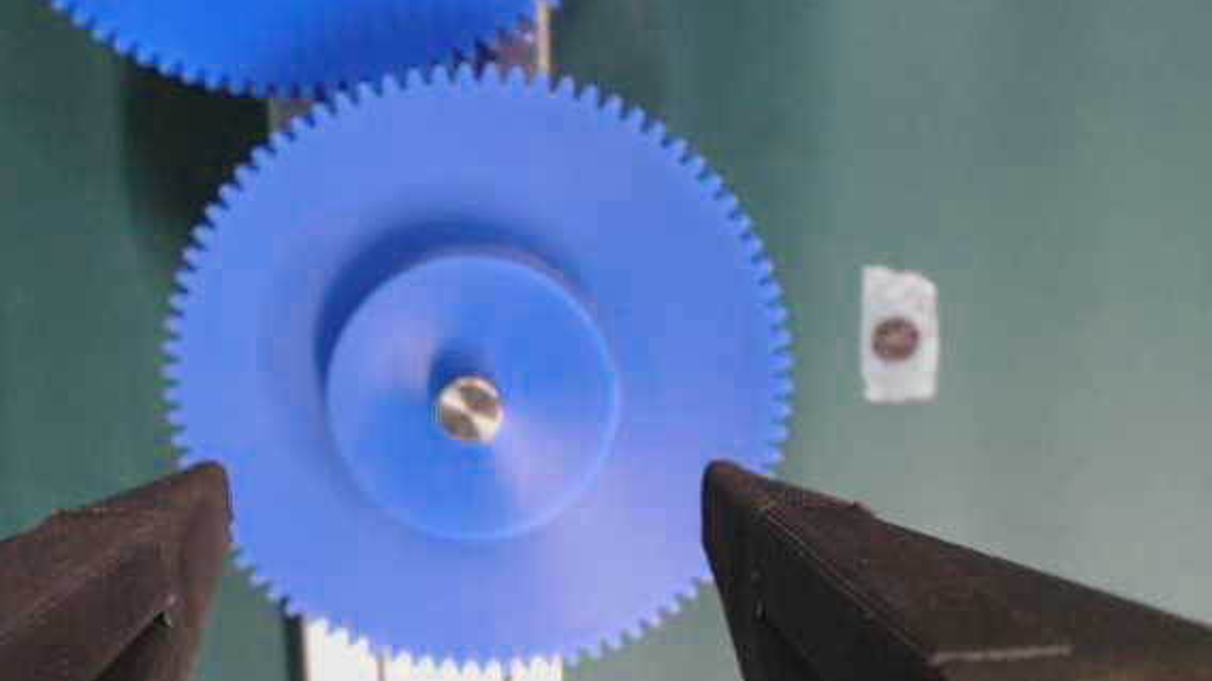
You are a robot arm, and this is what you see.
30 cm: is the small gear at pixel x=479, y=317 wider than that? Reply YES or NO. NO.
